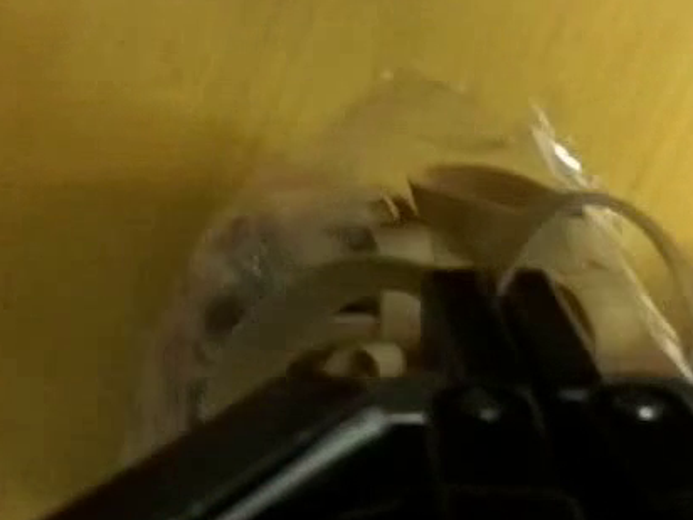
the spot at x=301, y=443-the spot at x=49, y=268 closer to camera - the spot at x=301, y=443
est. distance the spot at x=128, y=7 to the spot at x=7, y=123 - 67 mm
depth reading for the spot at x=128, y=7 - 456 mm
the spot at x=24, y=238 distance from viewpoint - 478 mm
lens-to-spot at x=7, y=123 distance - 473 mm
